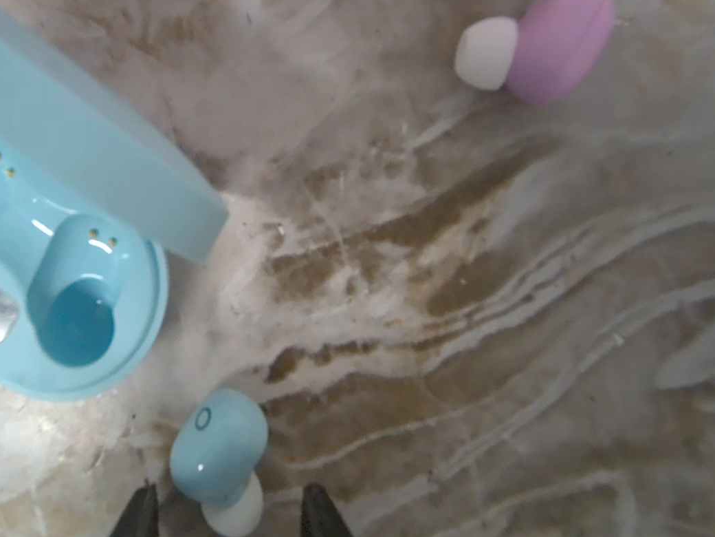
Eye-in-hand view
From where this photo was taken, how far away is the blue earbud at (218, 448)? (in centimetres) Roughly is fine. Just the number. 9
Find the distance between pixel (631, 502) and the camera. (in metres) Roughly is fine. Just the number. 0.12
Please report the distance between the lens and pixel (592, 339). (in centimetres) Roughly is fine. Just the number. 12
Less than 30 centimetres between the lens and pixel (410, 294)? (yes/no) Yes.
